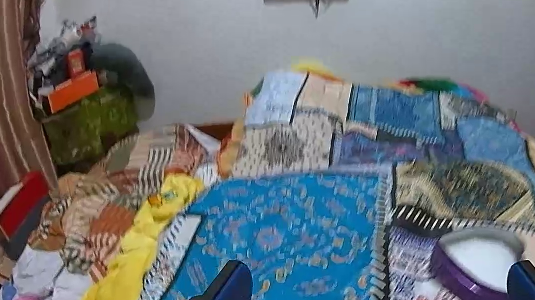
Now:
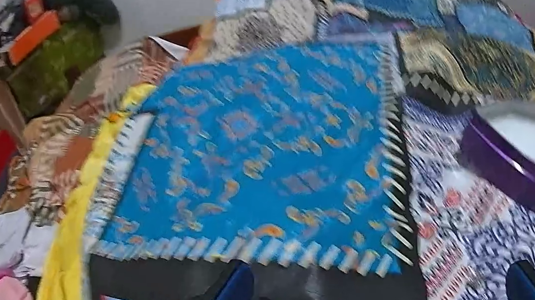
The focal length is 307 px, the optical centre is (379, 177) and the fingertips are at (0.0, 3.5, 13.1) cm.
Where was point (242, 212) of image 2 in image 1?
out of view
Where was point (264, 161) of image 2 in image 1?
[287, 270]
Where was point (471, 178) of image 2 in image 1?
[436, 287]
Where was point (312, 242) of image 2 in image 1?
out of view
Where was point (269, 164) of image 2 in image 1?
[291, 273]
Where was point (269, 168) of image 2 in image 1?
[290, 276]
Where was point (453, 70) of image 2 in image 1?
[434, 200]
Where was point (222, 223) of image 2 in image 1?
out of view
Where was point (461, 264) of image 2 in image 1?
out of view
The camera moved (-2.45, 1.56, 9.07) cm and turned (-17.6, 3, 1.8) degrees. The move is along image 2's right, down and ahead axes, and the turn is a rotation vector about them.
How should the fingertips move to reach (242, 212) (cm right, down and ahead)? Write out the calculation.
Match in image 1: out of view, so can't triangulate
Estimated depth ≈ 15.1 cm
Right of the camera ≈ -7.3 cm
Down from the camera ≈ 1.9 cm
From the fingertips = (right, down, depth) - fingertips = (-7.3, 1.9, 15.1) - (0.0, 3.5, 13.1) = (-7.3, -1.6, 2.0) cm
Would closing now pinch that exact spot? no
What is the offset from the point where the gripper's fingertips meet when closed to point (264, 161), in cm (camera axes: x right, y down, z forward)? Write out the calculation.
Match in image 1: (287, 270)
Lens distortion: too large to triangulate
Estimated depth ≈ 18.4 cm
Right of the camera ≈ -7.3 cm
Down from the camera ≈ -1.0 cm
From the fingertips = (right, down, depth) - fingertips = (-7.3, -1.0, 18.4) - (0.0, 3.5, 13.1) = (-7.3, -4.5, 5.3) cm
Would closing now pinch that exact spot? no
